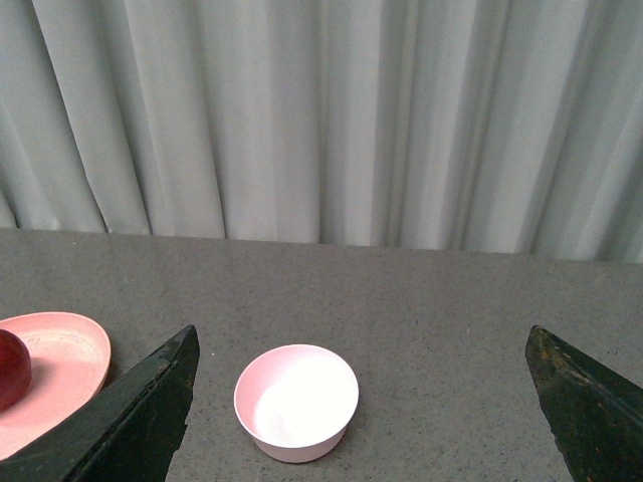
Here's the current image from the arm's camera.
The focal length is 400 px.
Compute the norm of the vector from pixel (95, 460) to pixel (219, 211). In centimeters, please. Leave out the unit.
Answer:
68.1
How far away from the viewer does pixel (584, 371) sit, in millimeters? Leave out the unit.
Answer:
80
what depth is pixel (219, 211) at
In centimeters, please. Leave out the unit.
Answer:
72.0
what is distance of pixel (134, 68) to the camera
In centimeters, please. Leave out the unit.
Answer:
60.6
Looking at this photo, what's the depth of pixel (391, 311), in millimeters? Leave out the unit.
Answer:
569
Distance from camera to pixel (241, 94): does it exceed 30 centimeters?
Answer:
Yes.
